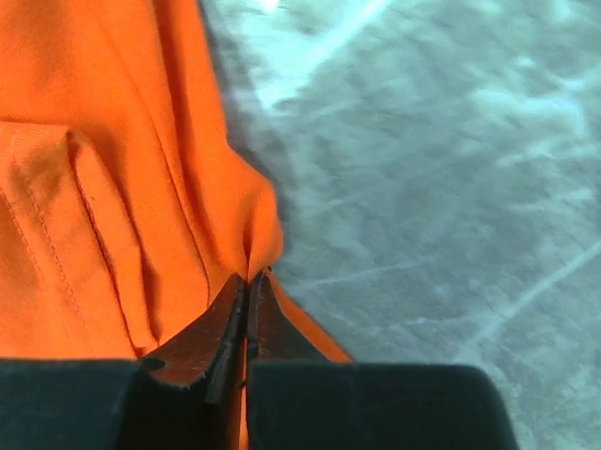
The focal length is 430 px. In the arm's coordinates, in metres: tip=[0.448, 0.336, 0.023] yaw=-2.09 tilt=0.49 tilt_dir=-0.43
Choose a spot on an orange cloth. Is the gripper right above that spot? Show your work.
Orange cloth: pixel (84, 208)
Where the gripper would land: (250, 281)
Offset right in the picture ≈ -0.055 m
Offset up in the picture ≈ 0.026 m
Picture right, in the arm's axes = (cos(yaw), sin(yaw)) = (cos(-2.09), sin(-2.09)) = (-0.496, -0.868)
Picture up, in the arm's axes = (-sin(yaw), cos(yaw)) = (0.868, -0.496)
Move = offset right × picture right + offset up × picture up = -0.055 × (-0.496, -0.868) + 0.026 × (0.868, -0.496) = (0.050, 0.035) m
Target = tip + move = (0.448, 0.336) + (0.050, 0.035) = (0.498, 0.371) m
Length of the move = √(0.050² + 0.035²) = 0.061 m
Lined up (within 0.02 m)? 0.061 ≥ 0.02, so no
